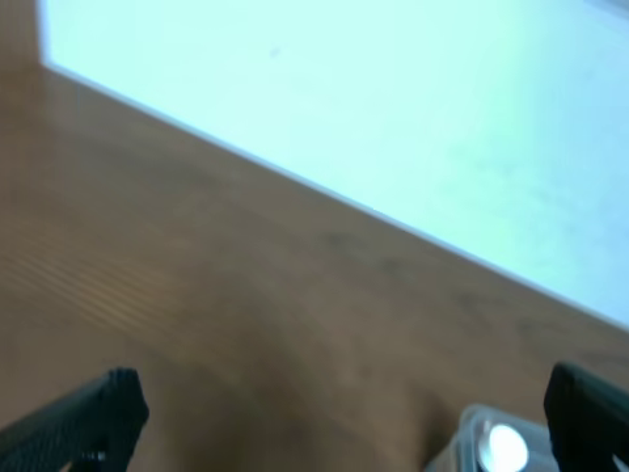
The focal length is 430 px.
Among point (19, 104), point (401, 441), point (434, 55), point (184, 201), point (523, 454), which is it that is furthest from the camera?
point (19, 104)

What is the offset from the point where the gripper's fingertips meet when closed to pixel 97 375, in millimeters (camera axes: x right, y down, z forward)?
(-182, 81, 262)

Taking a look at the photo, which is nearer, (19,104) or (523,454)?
(523,454)

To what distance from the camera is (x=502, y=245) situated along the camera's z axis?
2.041 feet

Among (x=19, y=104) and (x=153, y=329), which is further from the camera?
(x=19, y=104)

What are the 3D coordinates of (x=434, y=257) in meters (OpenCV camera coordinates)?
(0.178, 0.032, 0.622)

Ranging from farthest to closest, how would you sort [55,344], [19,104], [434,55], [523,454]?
1. [19,104]
2. [434,55]
3. [55,344]
4. [523,454]

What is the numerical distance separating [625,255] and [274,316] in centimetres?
49.8

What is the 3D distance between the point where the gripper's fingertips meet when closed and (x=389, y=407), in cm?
35.6

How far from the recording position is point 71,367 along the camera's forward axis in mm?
357

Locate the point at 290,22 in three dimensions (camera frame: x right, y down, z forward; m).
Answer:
(-0.030, -0.265, 0.530)

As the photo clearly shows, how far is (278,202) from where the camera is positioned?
60.3 centimetres

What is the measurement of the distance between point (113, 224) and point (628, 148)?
0.611 m

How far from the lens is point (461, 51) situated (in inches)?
19.28

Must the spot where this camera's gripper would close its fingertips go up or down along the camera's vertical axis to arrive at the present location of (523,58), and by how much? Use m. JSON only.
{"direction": "up", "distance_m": 0.238}

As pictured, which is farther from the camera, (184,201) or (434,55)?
(184,201)

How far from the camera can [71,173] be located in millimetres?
518

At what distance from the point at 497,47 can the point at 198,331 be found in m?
0.449

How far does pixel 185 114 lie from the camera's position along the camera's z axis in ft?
2.146

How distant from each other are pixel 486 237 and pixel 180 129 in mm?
492

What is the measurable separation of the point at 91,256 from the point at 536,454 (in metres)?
0.454

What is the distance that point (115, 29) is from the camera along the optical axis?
0.606 m

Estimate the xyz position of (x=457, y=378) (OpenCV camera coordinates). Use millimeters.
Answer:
(161, 160, 469)

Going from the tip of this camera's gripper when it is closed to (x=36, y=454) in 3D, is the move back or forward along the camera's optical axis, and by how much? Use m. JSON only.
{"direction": "back", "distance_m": 0.032}

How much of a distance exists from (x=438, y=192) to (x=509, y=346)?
0.750ft

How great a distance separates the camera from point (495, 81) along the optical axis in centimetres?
49.7

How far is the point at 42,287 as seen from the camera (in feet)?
1.313
